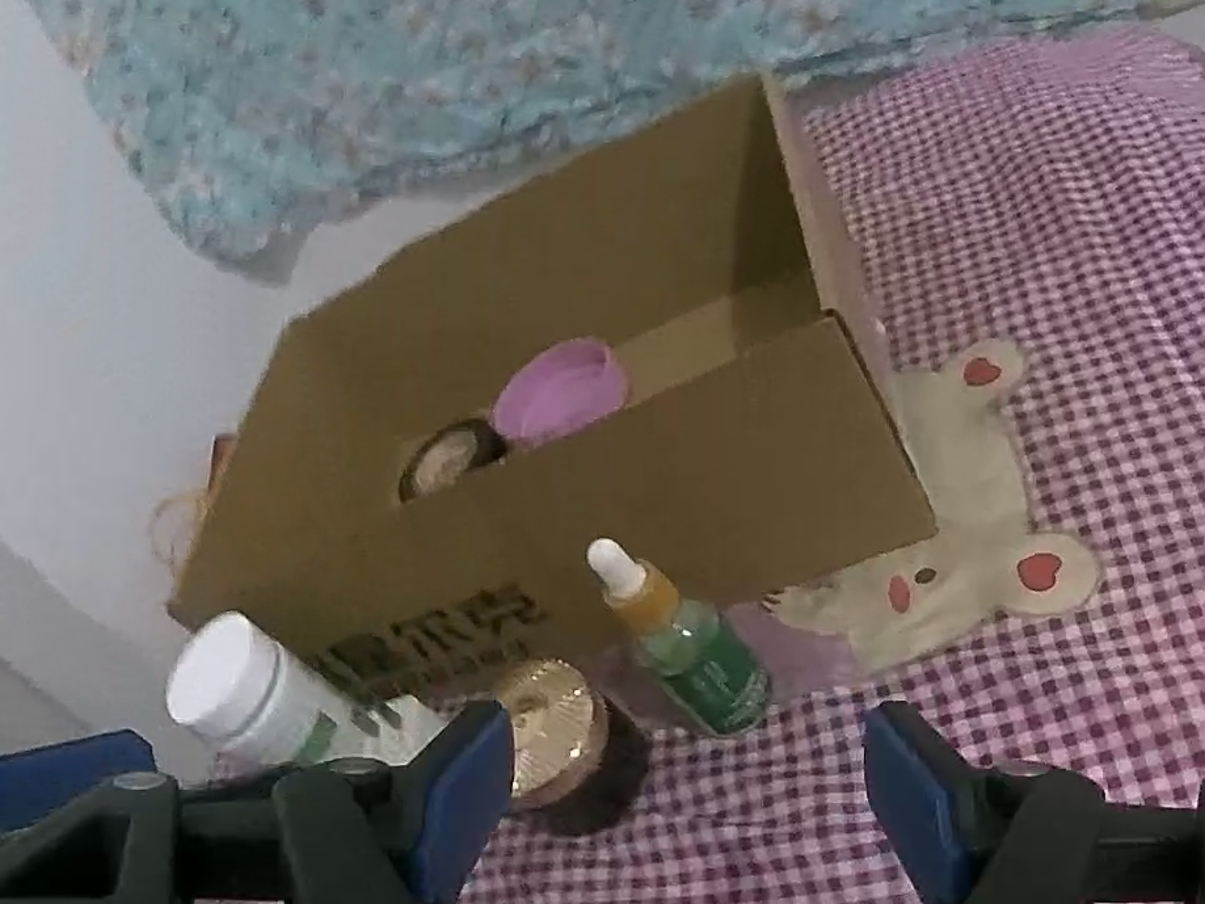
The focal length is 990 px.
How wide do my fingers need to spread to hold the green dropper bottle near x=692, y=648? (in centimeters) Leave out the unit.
2.7
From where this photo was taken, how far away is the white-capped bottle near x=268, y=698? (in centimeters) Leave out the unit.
33.4
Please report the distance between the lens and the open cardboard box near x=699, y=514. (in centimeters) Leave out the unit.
33.5
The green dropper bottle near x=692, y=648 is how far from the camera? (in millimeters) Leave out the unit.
304
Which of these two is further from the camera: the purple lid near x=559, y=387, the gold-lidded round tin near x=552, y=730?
purple lid
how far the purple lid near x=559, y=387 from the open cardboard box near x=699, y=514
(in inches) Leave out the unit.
7.6
